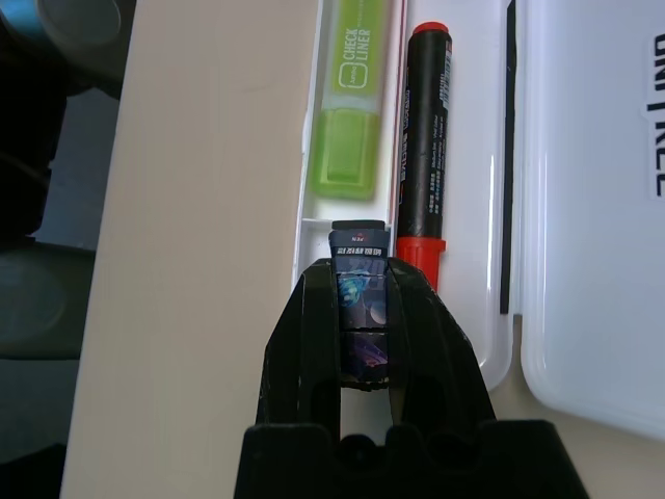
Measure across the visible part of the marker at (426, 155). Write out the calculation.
Actual span: about 1.8 cm
Edge pixels: (401, 154), (445, 156)
Span in the image = sqrt((445 - 401)^2 + (156 - 154)^2) = 44 px
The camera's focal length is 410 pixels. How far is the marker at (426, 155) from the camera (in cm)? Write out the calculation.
Depth = focal length * actual span / span in the image = 410 * 1.8 / 44 = 16.8 cm
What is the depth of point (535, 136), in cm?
16.3
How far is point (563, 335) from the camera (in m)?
0.144
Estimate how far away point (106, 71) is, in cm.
34.9
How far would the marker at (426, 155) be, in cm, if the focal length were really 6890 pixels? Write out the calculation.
Depth = focal length * actual span / span in the image = 6890 * 1.8 / 44 = 281.9 cm
